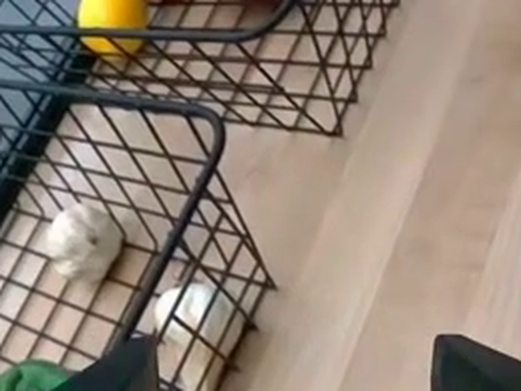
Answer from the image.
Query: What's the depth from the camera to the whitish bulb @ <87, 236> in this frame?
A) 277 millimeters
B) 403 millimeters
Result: B)
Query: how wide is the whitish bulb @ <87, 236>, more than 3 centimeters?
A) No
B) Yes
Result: B)
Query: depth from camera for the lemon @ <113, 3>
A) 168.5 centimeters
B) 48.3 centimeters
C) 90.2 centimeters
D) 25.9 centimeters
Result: B)
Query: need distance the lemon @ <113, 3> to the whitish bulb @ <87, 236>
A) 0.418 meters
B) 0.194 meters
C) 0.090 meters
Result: B)
